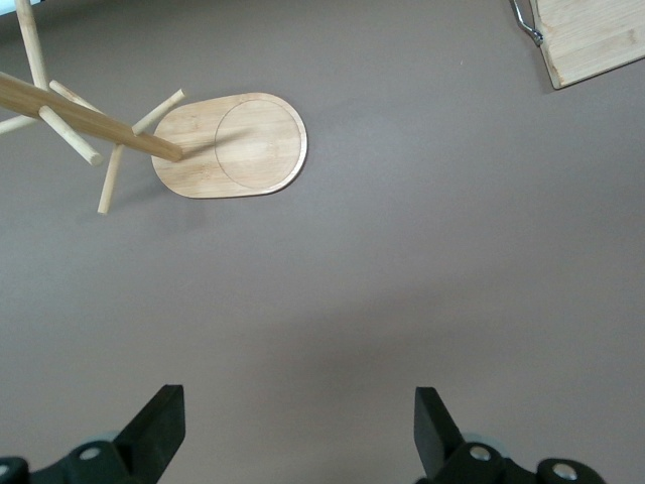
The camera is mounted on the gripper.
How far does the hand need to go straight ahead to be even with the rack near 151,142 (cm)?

30.4

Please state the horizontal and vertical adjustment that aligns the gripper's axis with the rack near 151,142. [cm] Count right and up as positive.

(-19.3, 15.7)

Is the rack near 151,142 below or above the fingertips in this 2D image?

above

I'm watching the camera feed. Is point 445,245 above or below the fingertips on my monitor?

above

